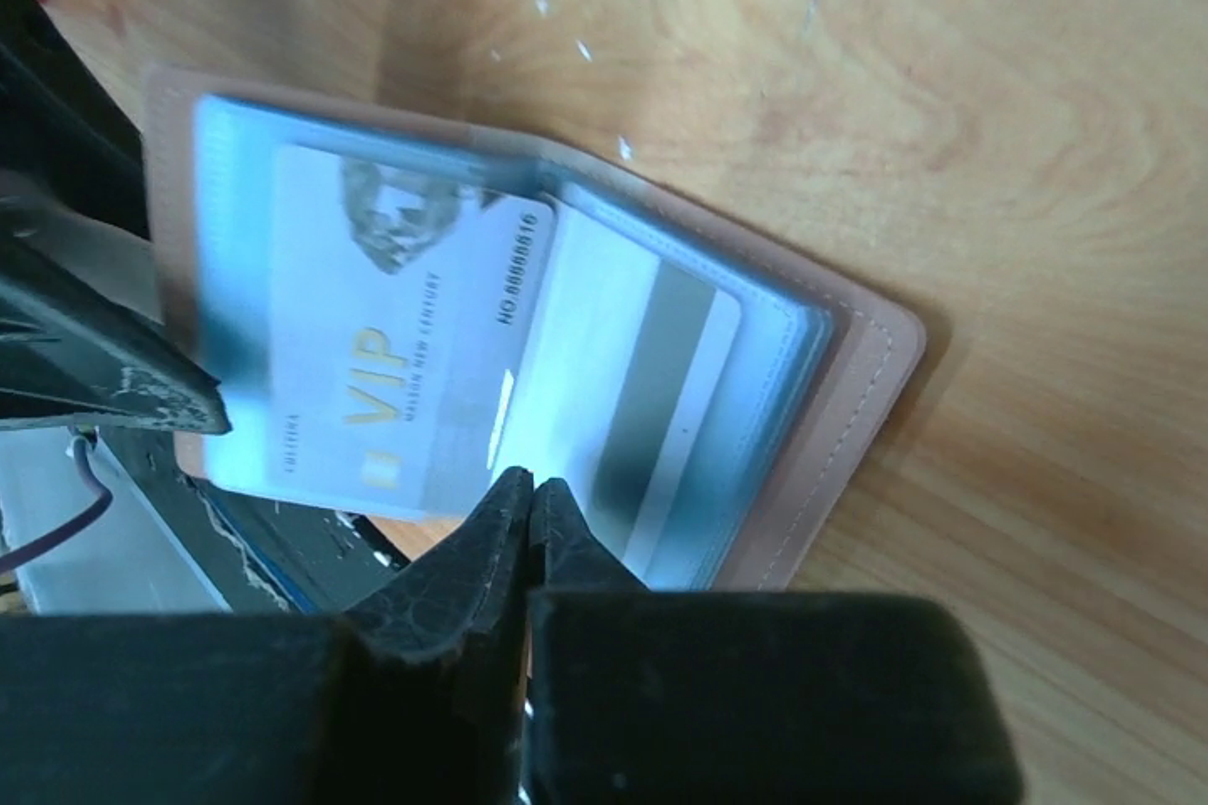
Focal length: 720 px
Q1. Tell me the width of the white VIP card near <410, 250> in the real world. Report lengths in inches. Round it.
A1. 2

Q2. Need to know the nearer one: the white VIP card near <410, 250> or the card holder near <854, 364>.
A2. card holder

